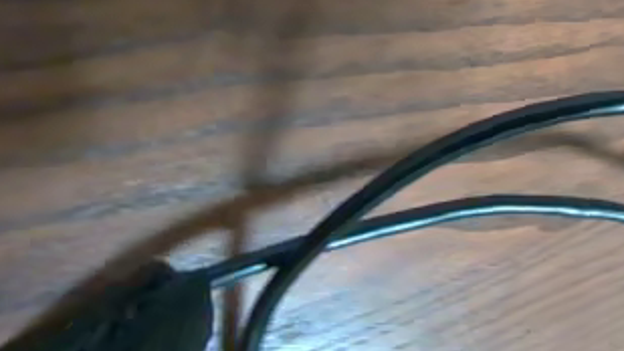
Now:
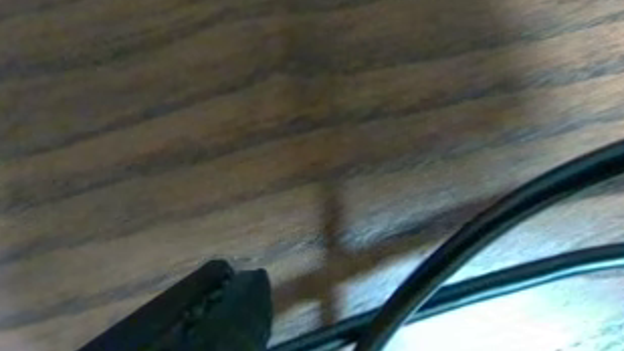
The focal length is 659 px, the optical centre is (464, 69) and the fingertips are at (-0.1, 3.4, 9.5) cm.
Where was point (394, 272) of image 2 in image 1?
[299, 212]
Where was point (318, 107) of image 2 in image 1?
[250, 65]
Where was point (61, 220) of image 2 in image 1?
out of view
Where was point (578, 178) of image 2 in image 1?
[481, 135]
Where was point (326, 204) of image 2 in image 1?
[247, 150]
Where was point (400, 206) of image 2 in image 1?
[312, 156]
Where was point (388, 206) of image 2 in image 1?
[301, 156]
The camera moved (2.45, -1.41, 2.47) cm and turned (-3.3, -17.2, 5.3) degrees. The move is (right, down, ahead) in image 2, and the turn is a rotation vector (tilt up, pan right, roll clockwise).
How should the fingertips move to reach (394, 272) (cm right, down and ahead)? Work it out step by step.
Match in image 1: (299, 212)
Lens distortion: small
With the camera's turn undone = (299, 212) rotated by (3.3, 17.2, -5.3) degrees = (512, 174)
Shift in x = 512 − 394 = 118 px
Pixels from centre = 512 − 464 = 48 px
Depth = (focal length × move right − pixels from centre × move ahead) / shift = (659 × 2.45 − 48 × 2.47) / 118 = (1614.55 − 118.56) / 118 = 1495.99 / 118 = 12.7 cm
Right of the camera = (x − centre x) × depth / focal length = (394 − 464) × 12.7 / 659 = -1.3 cm
Down from the camera = (y − centre y) × depth / focal length = (272 − 69) × 12.7 / 659 = 3.9 cm
From the fingertips = (right, down, depth) − fingertips = (-1.3, 3.9, 12.7) − (-0.1, 3.4, 9.5) = (-1.2, 0.5, 3.2) cm
If I closed now, would that point be between the fingertips? no
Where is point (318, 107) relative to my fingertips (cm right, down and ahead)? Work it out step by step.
Match in image 1: (250, 65)
Lens distortion: small
With the camera's turn undone = (250, 65) rotated by (3.3, 17.2, -5.3) degrees = (453, 38)
Shift in x = 453 − 318 = 135 px
Pixels from centre = 453 − 464 = -11 px
Depth = (focal length × move right − pixels from centre × move ahead) / shift = (659 × 2.45 − (-11) × 2.47) / 135 = (1614.55 − (-27.17)) / 135 = 1641.72 / 135 = 12.2 cm
Right of the camera = (x − centre x) × depth / focal length = (318 − 464) × 12.2 / 659 = -2.7 cm
Down from the camera = (y − centre y) × depth / focal length = (107 − 69) × 12.2 / 659 = 0.7 cm
From the fingertips = (right, down, depth) − fingertips = (-2.7, 0.7, 12.2) − (-0.1, 3.4, 9.5) = (-2.6, -2.7, 2.7) cm
If I closed now, would that point be between the fingertips? no
